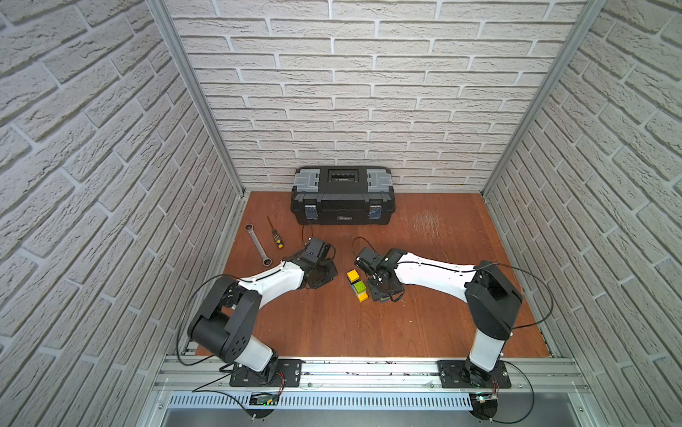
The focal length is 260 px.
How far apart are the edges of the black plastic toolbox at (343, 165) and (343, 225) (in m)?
0.243
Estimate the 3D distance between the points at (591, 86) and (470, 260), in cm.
64.1
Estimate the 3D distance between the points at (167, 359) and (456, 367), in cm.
87.8
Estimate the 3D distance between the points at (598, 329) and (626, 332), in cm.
7.6
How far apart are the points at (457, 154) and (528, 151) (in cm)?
25.6
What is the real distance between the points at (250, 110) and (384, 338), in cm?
93.4
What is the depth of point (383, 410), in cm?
70.4
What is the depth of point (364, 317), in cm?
86.4
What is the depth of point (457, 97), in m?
0.922
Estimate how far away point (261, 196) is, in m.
1.213
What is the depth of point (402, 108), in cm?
95.5
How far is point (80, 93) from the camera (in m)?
0.512
